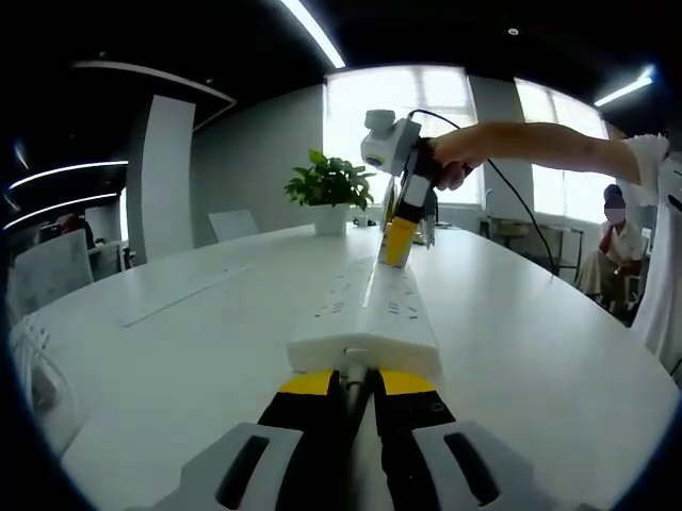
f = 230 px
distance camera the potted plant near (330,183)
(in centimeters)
90.4 centimeters.

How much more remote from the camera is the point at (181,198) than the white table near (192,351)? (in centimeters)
203.0 centimeters.

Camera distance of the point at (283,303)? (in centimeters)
23.7 centimeters.

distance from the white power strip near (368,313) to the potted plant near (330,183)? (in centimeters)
86.2 centimeters.

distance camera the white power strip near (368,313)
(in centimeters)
13.0 centimeters.

